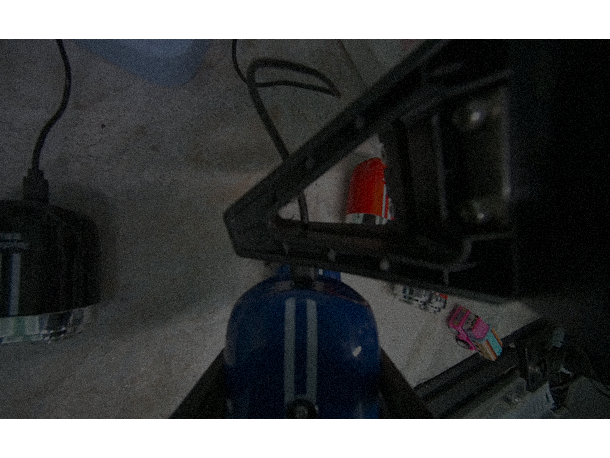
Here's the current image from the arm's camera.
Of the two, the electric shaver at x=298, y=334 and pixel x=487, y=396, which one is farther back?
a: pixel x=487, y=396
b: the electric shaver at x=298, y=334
a
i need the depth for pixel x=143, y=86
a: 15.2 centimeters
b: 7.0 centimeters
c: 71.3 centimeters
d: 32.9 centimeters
a
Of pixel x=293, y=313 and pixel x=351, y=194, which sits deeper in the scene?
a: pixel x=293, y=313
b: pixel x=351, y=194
b
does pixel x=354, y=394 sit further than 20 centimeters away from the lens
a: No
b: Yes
a
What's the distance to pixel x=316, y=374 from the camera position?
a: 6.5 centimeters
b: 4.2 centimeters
a
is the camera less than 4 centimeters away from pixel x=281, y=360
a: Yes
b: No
b
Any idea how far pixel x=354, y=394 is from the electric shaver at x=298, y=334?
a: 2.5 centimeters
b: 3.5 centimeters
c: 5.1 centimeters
a
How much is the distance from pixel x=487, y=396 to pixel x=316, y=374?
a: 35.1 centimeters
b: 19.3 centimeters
a
